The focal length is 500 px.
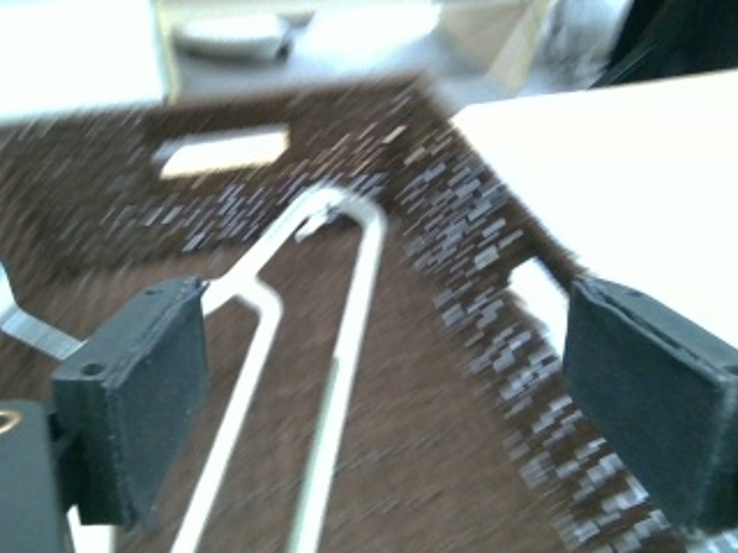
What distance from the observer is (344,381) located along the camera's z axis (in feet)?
0.98

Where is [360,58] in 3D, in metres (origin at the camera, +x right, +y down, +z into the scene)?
(-0.034, -0.826, 1.894)

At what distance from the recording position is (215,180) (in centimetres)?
32.1

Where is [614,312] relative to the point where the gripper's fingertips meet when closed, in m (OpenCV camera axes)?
(0.040, -0.001, -0.027)

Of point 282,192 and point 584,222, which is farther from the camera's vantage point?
point 584,222

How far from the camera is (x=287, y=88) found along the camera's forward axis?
30.2 centimetres

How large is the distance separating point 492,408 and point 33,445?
0.891 feet

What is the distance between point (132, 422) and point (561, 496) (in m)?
0.25

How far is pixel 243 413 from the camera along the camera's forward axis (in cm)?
27.9

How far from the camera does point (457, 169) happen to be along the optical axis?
0.29 meters

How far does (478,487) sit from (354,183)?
21.5 centimetres

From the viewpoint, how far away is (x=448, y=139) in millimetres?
298

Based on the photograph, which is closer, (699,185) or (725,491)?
(725,491)

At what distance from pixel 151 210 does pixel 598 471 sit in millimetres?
291

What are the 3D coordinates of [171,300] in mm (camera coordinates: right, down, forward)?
(-35, 4, 86)

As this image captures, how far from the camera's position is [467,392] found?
0.991 feet

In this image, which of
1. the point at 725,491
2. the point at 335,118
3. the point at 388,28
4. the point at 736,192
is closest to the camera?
the point at 725,491

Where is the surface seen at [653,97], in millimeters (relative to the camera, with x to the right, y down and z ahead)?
(342, -216, 627)

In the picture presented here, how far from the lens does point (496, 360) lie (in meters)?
0.29

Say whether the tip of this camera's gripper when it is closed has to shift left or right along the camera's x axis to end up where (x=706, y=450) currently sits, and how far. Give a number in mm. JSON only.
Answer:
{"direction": "right", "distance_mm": 44}

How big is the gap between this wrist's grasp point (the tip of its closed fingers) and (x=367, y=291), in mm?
232

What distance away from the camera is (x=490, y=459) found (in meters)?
0.28

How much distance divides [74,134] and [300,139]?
13.3cm

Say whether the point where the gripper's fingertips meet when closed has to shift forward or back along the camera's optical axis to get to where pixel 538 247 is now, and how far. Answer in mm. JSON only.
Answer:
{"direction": "forward", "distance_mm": 127}

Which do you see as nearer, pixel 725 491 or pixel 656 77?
pixel 725 491

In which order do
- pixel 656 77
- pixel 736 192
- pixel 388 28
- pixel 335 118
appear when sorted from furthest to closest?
pixel 388 28 → pixel 656 77 → pixel 736 192 → pixel 335 118

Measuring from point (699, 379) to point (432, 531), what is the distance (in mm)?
211
